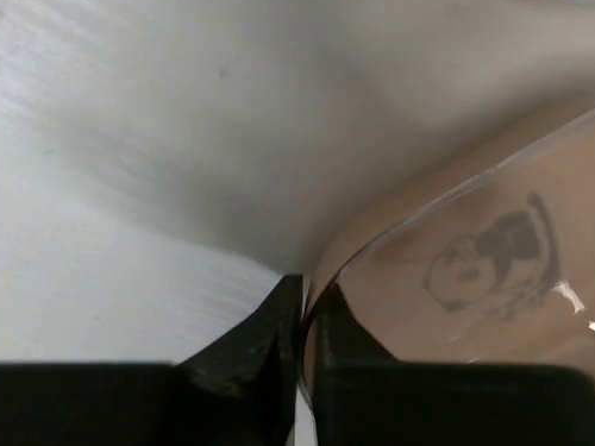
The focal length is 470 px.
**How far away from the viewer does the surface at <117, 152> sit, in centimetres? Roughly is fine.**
12cm

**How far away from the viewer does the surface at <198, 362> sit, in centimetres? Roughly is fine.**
8cm

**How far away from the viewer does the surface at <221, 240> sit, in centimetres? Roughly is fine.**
14cm

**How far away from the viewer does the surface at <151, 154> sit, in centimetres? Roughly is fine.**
12cm

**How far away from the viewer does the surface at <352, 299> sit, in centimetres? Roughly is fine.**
16cm

